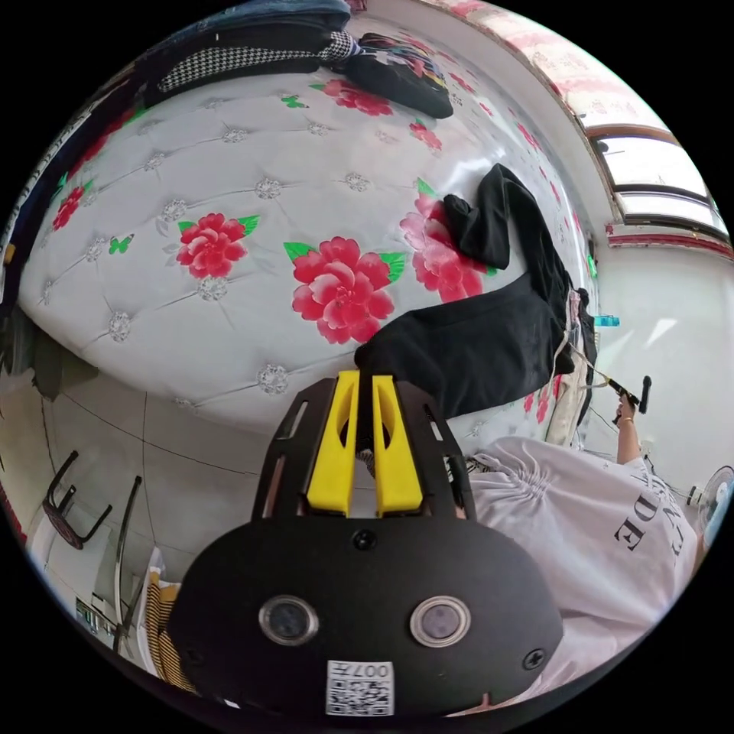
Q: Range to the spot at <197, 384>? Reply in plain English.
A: Its depth is about 192mm.
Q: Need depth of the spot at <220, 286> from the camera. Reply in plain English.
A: I'd estimate 190mm.
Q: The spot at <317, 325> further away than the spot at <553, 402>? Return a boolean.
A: False
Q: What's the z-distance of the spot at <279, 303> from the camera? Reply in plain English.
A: Roughly 224mm.
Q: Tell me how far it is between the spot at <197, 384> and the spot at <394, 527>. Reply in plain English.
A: Best guess: 246mm.
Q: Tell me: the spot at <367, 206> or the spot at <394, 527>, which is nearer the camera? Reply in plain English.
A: The spot at <394, 527>, by the look of it.
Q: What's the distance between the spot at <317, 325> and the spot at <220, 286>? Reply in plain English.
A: It comes to 122mm.
